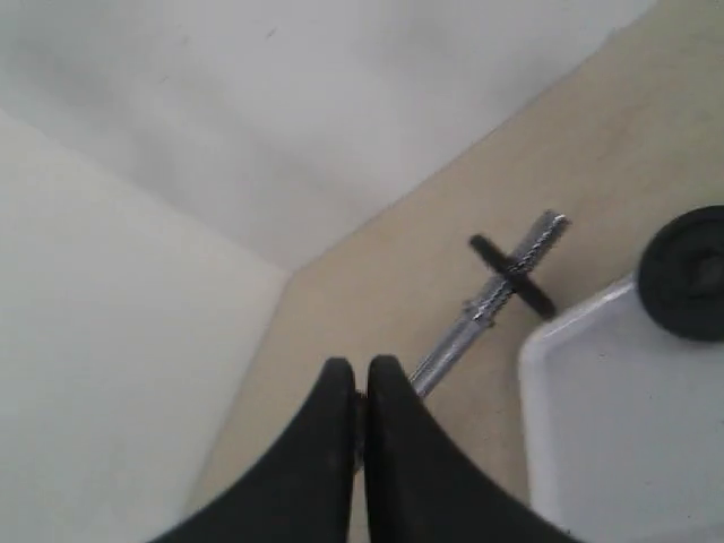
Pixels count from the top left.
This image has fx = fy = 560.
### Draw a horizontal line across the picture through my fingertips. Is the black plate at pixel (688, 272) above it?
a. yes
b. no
a

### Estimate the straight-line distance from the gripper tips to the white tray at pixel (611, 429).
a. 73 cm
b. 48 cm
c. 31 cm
c

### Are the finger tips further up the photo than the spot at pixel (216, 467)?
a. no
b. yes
b

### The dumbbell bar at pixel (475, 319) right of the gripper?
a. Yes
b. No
a

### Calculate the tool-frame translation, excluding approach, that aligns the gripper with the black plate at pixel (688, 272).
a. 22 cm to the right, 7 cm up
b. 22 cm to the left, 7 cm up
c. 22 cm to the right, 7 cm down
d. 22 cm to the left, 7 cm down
c

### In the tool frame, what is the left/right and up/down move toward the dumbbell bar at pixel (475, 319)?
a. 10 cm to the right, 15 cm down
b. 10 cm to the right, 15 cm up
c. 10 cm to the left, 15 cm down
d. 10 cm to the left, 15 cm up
a

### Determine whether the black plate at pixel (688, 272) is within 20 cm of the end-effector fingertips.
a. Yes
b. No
b

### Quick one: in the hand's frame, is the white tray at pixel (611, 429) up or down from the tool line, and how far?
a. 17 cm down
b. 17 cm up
a

